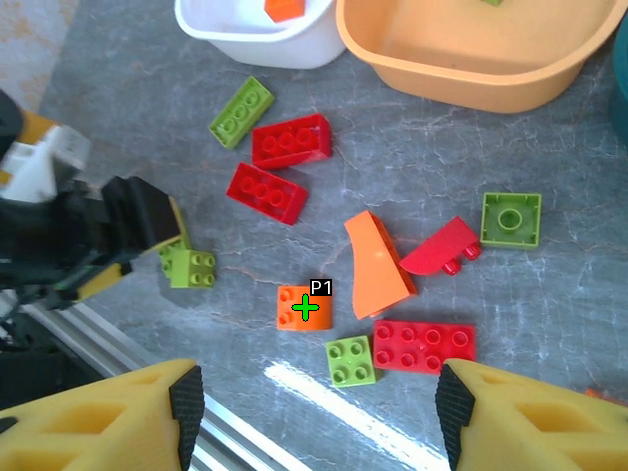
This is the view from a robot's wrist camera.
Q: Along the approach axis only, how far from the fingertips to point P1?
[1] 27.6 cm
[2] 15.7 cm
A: [2]
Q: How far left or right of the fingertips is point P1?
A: left by 0.9 cm
